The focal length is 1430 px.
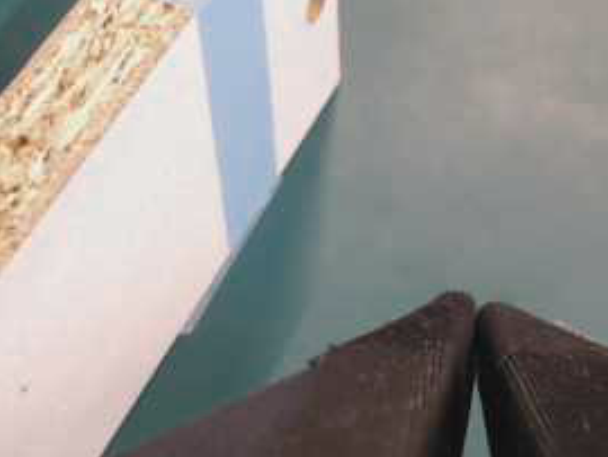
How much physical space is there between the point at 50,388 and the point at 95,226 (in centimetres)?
2.5

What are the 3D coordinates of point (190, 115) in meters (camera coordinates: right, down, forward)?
(-0.017, -0.017, 0.222)

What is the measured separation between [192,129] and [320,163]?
49 mm

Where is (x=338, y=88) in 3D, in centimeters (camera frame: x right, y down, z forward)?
(0.7, -2.7, 28.0)

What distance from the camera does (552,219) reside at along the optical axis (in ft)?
0.849

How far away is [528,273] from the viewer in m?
0.252

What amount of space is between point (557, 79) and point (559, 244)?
0.040 meters

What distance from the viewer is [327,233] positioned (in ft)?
0.850

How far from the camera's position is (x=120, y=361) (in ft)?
0.750

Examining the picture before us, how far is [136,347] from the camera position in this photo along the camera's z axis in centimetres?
23.3

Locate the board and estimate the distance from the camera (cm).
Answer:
(84, 262), 20.6 cm

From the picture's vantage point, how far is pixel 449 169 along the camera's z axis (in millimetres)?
267

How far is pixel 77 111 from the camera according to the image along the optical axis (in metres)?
0.201

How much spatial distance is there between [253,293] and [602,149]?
0.237 ft

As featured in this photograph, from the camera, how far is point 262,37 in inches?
9.38
